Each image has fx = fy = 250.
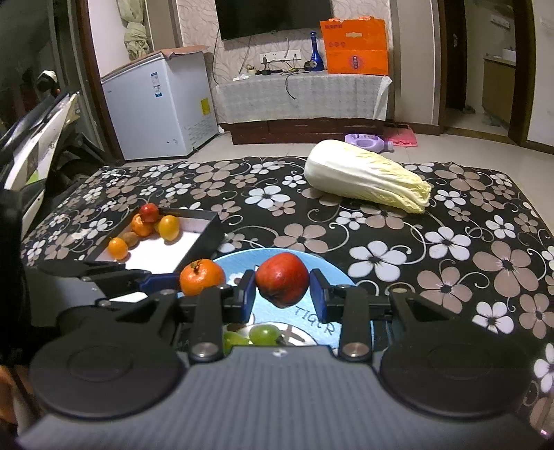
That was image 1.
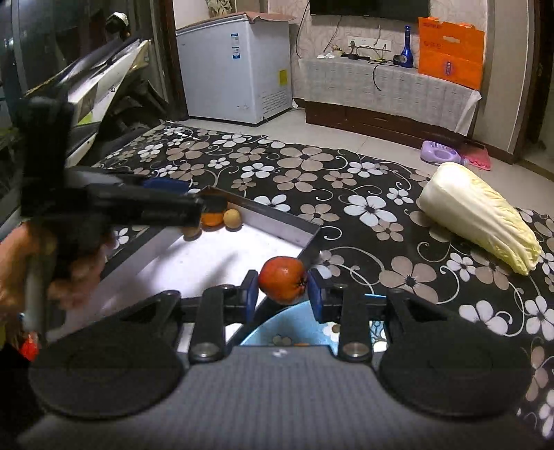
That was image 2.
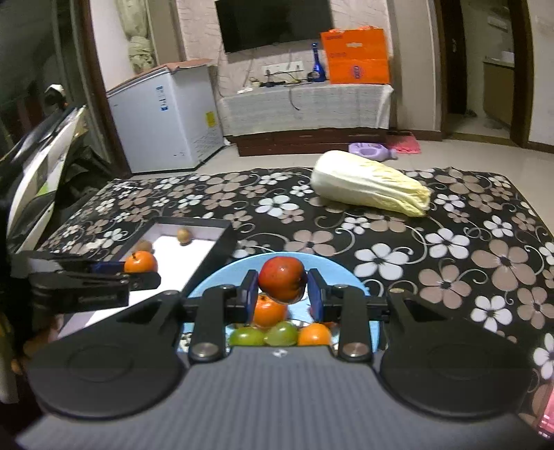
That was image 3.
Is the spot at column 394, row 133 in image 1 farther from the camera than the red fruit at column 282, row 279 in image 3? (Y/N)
Y
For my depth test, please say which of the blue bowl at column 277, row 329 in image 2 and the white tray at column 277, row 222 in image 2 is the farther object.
the white tray
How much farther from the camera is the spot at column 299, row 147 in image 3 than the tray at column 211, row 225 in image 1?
1.54 metres
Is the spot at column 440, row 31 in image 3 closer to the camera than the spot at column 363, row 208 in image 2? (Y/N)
N
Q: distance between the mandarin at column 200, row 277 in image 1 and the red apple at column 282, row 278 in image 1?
0.10 metres
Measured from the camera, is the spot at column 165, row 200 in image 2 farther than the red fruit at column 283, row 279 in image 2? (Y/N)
Y
